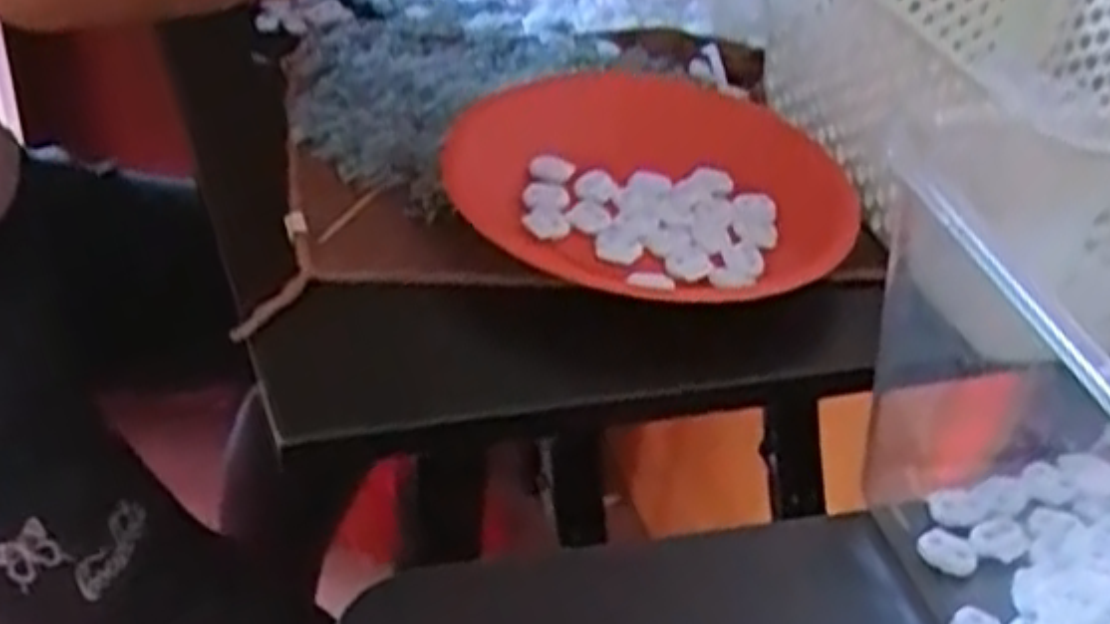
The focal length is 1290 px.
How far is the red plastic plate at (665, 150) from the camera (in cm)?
67.8
